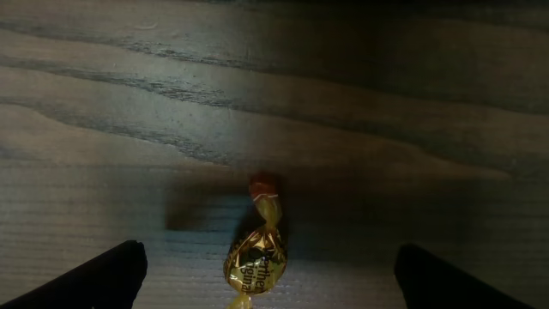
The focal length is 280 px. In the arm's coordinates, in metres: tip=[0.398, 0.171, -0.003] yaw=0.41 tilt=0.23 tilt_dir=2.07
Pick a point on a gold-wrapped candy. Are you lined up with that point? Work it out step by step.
Gold-wrapped candy: at (256, 256)
Spot straight below the gripper: (273, 243)
Gap right in the image ≈ -0.006 m
Gap up in the image ≈ -0.003 m
Image right, in the arm's axes = (cos(yaw), sin(yaw)) = (cos(0.41), sin(0.41)) = (0.917, 0.399)
Image up, in the arm's axes = (-sin(yaw), cos(yaw)) = (-0.399, 0.917)
Move = gap right × image right + gap up × image up = -0.006 × (0.917, 0.399) + (-0.003) × (-0.399, 0.917) = (-0.004, -0.005) m
Target = tip + move = (0.398, 0.171) + (-0.004, -0.005) = (0.394, 0.166) m
Distance to move = √((-0.004)² + (-0.005)²) = 0.006 m
Lined up (within 0.02 m)? 0.006 < 0.02, so yes
